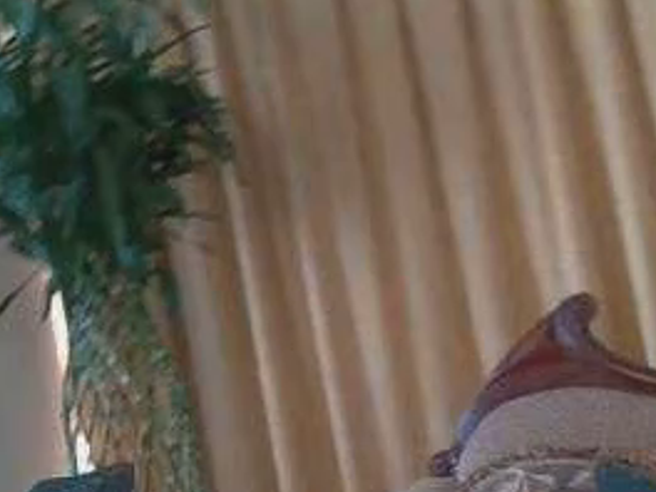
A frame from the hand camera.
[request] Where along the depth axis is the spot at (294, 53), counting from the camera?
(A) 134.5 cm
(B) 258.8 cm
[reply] (B) 258.8 cm
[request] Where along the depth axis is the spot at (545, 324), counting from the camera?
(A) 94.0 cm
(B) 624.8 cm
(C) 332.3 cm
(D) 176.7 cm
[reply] (D) 176.7 cm
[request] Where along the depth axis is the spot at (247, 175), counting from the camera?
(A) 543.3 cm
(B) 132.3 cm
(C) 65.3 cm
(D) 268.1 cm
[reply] (D) 268.1 cm
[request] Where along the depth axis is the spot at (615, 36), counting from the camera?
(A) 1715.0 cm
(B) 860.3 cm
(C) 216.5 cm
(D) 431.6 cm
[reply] (C) 216.5 cm
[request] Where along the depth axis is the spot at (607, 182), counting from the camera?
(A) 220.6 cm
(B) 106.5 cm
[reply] (A) 220.6 cm
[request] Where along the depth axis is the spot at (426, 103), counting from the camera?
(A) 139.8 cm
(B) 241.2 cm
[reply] (B) 241.2 cm
